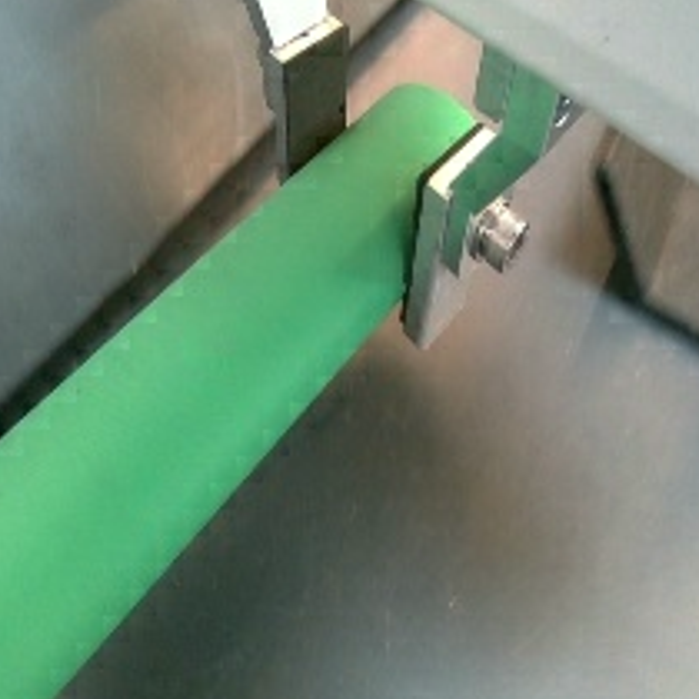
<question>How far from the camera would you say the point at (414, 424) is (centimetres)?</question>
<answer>Around 16.3 centimetres.</answer>
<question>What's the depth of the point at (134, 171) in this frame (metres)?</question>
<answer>Around 0.182 metres.</answer>
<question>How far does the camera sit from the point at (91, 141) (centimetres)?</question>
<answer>Around 17.4 centimetres.</answer>
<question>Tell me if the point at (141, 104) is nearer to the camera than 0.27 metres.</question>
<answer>Yes.</answer>
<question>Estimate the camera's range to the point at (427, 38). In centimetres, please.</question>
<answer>Around 26.9 centimetres.</answer>
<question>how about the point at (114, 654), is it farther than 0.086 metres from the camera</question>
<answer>Yes.</answer>
